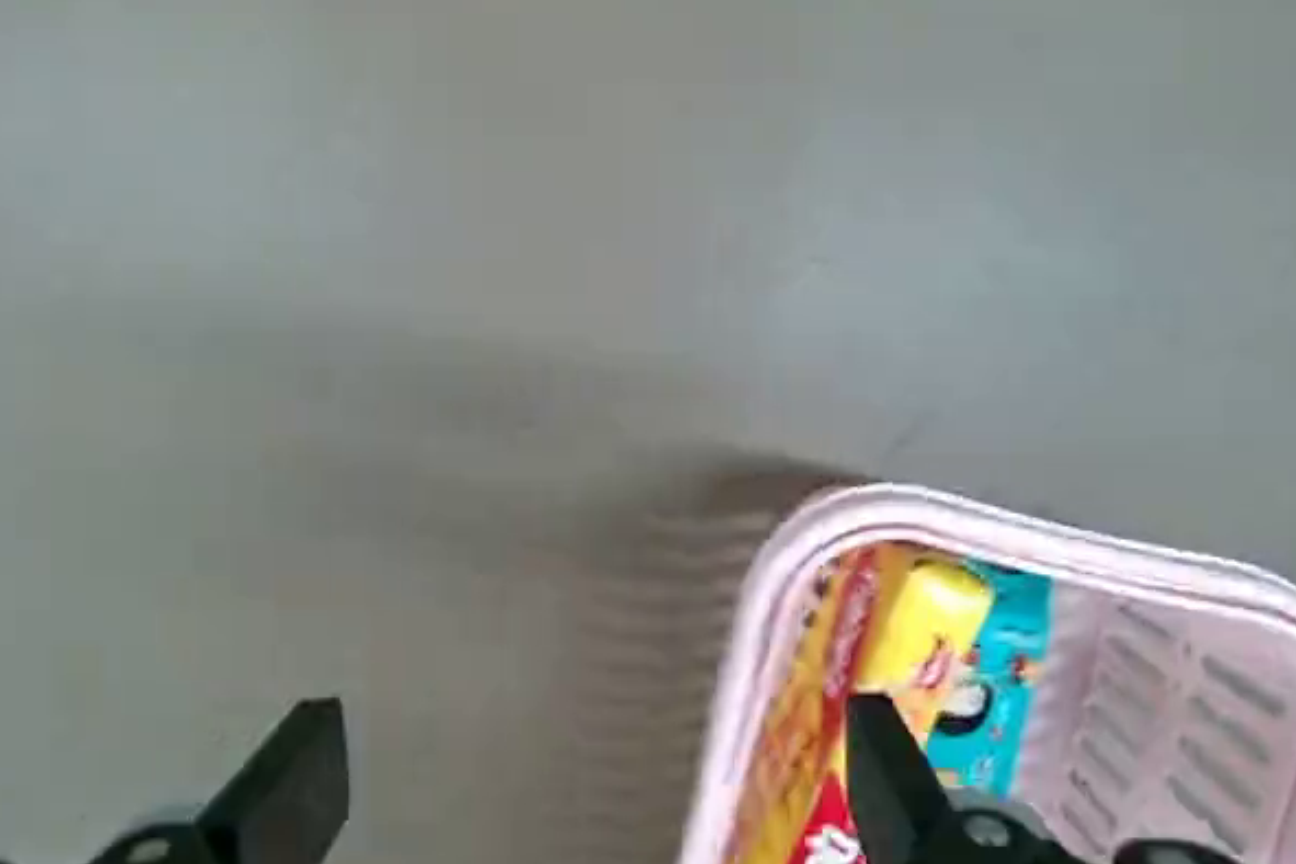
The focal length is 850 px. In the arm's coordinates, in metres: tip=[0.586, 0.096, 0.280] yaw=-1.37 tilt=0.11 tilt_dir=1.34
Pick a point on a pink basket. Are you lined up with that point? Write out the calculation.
Pink basket: pixel (1189, 707)
Spot straight below the gripper: (690, 474)
Error right in the picture ≈ 0.198 m
Error up in the picture ≈ -0.078 m
Picture right, in the arm's axes = (cos(yaw), sin(yaw)) = (cos(-1.37), sin(-1.37)) = (0.199, -0.980)
Picture up, in the arm's axes = (-sin(yaw), cos(yaw)) = (0.980, 0.199)
Move = error right × picture right + error up × picture up = 0.198 × (0.199, -0.980) + (-0.078) × (0.980, 0.199) = (-0.037, -0.210) m
Goal = tip + move = (0.586, 0.096) + (-0.037, -0.210) = (0.549, -0.114) m
Length of the move = √((-0.037)² + (-0.210)²) = 0.213 m
Lined up (within 0.02 m)? 0.213 ≥ 0.02, so no
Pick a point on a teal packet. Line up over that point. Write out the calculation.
Teal packet: pixel (976, 740)
Spot straight below the gripper: (690, 474)
Error right in the picture ≈ 0.132 m
Error up in the picture ≈ -0.118 m
Picture right, in the arm's axes = (cos(yaw), sin(yaw)) = (cos(-1.37), sin(-1.37)) = (0.199, -0.980)
Picture up, in the arm's axes = (-sin(yaw), cos(yaw)) = (0.980, 0.199)
Move = error right × picture right + error up × picture up = 0.132 × (0.199, -0.980) + (-0.118) × (0.980, 0.199) = (-0.089, -0.153) m
Goal = tip + move = (0.586, 0.096) + (-0.089, -0.153) = (0.497, -0.057) m
Length of the move = √((-0.089)² + (-0.153)²) = 0.177 m
Lined up before moving (within 0.02 m)? 0.177 ≥ 0.02, so no
